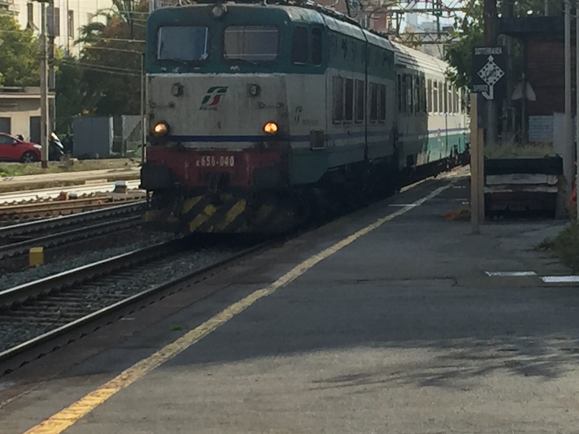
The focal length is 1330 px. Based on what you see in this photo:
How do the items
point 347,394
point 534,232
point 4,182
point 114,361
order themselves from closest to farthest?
point 347,394 < point 114,361 < point 534,232 < point 4,182

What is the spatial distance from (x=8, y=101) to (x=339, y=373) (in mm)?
66452

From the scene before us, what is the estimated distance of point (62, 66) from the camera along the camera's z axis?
3131 inches

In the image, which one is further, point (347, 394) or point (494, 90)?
point (494, 90)

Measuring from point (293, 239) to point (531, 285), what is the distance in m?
6.74

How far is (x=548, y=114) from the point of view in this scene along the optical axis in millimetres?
33577

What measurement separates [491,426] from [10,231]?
1538cm

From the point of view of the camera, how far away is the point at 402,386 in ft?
26.3

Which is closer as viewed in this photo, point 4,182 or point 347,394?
point 347,394

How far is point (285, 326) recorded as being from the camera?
419 inches

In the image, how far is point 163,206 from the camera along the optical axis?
1917 cm

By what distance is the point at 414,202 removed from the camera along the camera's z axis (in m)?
26.6

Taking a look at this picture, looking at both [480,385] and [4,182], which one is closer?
[480,385]

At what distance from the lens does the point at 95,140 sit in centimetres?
7070

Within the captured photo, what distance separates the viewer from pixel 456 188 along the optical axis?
31581mm

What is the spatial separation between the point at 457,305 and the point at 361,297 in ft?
3.64

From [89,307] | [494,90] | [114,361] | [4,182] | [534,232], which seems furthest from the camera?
[4,182]

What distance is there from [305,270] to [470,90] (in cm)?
2202

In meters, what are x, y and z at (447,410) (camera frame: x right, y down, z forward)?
(0.87, 1.06, 7.28)

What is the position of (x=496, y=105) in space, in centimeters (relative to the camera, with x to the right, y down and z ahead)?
(465, -251, 2978)

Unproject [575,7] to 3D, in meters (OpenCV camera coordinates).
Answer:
(3.45, -2.53, 15.96)

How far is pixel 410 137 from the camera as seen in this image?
28.9m

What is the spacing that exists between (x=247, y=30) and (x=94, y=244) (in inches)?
156
